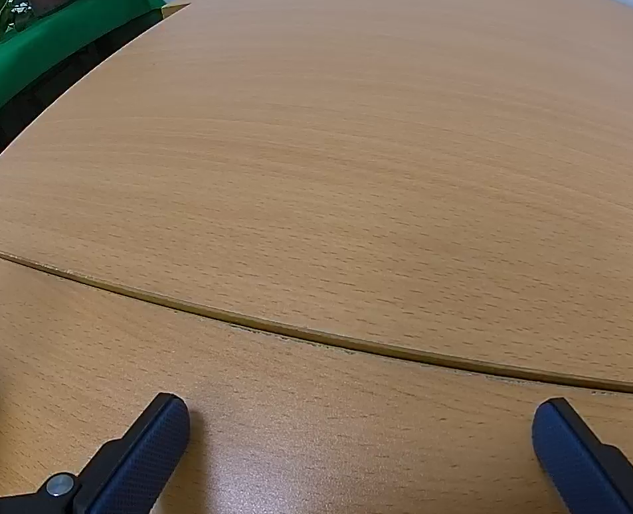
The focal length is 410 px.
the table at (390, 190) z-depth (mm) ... 160
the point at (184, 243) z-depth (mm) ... 152
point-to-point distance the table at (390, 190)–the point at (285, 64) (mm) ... 140
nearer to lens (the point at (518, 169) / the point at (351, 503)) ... point at (351, 503)
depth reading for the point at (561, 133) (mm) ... 184
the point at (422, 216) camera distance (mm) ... 150
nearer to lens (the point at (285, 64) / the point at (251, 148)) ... point at (251, 148)
